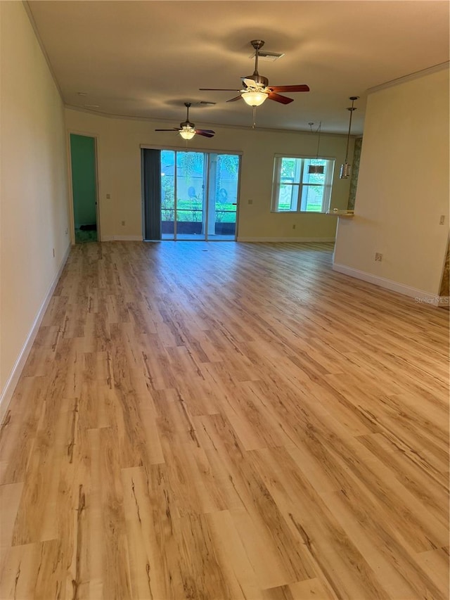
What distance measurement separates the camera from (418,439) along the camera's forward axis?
82.7 inches

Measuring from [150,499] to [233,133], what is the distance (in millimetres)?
9430

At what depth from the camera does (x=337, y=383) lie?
271 cm

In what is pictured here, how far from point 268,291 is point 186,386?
2.87 metres

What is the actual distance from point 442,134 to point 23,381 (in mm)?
5273

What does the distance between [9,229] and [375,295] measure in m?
4.46

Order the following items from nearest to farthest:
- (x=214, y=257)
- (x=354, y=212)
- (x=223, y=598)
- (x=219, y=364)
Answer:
1. (x=223, y=598)
2. (x=219, y=364)
3. (x=354, y=212)
4. (x=214, y=257)

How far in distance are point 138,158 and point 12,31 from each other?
6.46 meters

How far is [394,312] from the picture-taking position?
4.52 m

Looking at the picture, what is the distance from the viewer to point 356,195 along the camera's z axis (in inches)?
247

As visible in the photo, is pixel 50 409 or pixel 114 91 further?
pixel 114 91

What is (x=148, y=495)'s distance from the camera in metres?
1.63

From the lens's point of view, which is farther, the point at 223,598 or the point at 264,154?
the point at 264,154

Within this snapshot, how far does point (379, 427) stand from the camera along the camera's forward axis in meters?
2.20

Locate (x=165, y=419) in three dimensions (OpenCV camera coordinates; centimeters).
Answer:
(-34, 69, 219)

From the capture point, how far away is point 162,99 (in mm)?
6891

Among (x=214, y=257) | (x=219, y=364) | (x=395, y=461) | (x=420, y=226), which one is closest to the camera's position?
(x=395, y=461)

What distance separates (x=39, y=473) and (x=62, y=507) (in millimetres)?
259

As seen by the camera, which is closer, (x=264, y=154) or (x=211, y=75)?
(x=211, y=75)

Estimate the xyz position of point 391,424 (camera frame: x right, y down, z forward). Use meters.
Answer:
(0.97, 0.73, 2.24)

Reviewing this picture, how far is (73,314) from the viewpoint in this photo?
391cm

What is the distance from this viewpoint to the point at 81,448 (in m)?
1.91

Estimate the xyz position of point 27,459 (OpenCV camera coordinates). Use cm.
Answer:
(-93, 76, 181)
